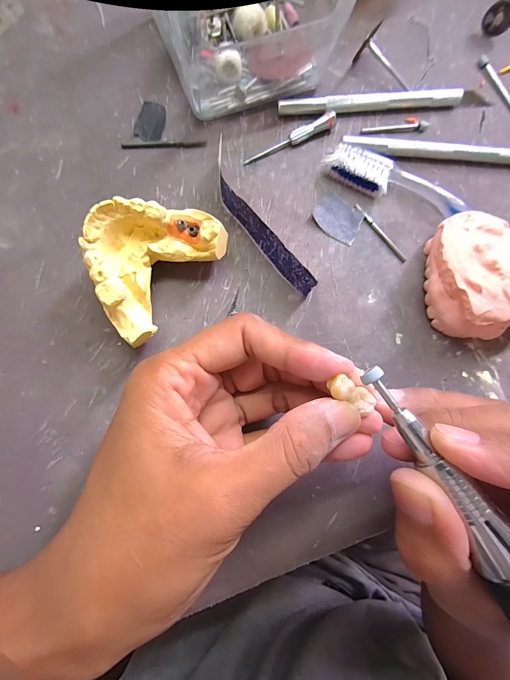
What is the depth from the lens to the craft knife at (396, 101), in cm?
18.9
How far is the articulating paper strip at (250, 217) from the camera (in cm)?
17.0
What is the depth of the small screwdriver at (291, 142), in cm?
18.2
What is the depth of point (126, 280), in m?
0.136
